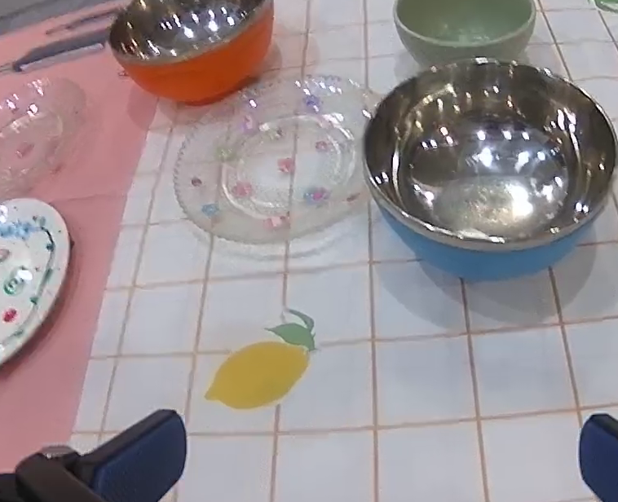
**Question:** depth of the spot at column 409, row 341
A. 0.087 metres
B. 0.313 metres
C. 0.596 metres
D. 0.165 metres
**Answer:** B

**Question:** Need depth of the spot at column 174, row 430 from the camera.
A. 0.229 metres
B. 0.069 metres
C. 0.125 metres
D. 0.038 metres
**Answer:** C

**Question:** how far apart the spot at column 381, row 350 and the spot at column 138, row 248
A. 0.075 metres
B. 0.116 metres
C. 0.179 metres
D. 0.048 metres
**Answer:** C

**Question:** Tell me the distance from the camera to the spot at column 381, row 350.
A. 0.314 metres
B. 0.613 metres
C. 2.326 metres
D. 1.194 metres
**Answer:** A

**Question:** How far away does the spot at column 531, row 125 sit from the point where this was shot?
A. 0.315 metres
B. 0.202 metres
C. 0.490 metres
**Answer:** A

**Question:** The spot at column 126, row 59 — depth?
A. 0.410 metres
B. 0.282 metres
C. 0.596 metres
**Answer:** A

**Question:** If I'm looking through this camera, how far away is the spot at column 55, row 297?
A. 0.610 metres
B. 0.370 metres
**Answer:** B

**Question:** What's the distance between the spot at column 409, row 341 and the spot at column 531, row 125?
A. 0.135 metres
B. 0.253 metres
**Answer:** A

